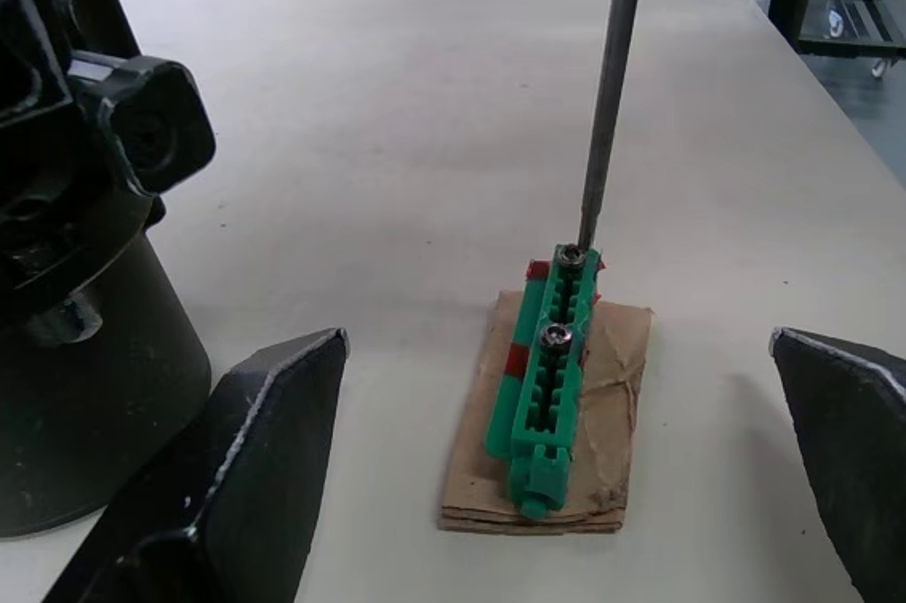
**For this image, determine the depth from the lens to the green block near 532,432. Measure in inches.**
3.5

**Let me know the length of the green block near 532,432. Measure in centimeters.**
4.5

